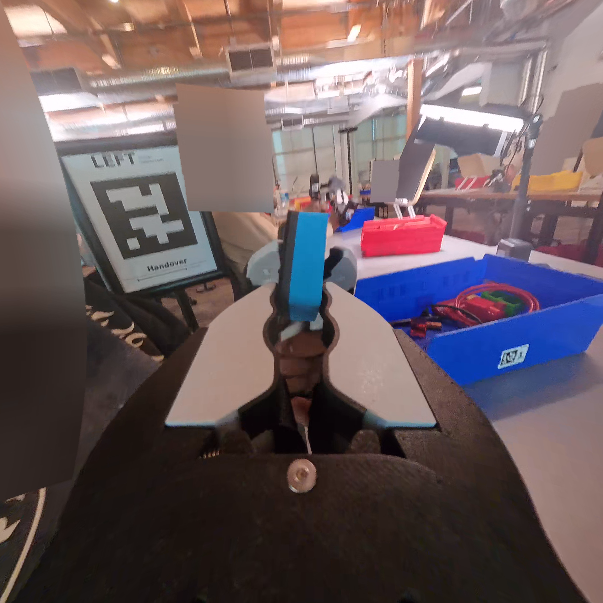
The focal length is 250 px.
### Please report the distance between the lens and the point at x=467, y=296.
49.8 cm

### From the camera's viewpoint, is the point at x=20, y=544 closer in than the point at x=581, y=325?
yep

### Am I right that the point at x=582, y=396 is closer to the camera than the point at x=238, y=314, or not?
nope

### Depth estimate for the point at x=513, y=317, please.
29.8 cm

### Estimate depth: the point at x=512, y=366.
34.9 cm

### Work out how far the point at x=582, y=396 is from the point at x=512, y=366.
7.0 cm

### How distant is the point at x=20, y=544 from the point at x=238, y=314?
21.4 cm

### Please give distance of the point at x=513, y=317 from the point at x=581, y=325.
12.8 cm

